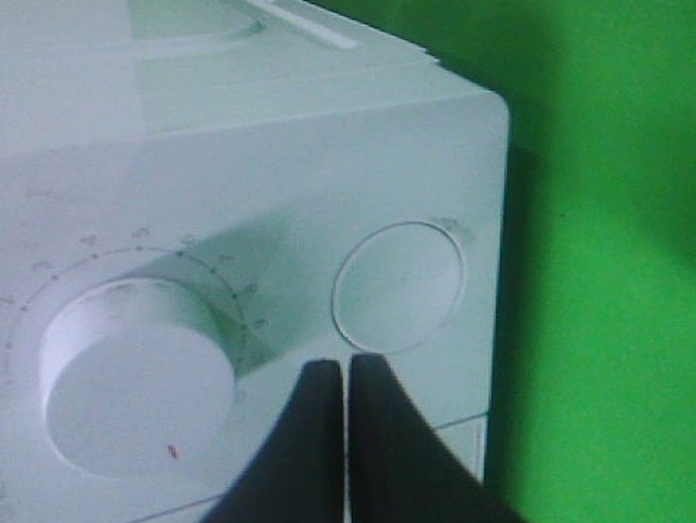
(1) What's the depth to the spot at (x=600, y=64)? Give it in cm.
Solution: 15.0
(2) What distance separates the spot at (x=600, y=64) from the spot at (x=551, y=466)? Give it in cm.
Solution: 10.6
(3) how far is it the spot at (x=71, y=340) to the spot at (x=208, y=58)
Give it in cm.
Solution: 8.9
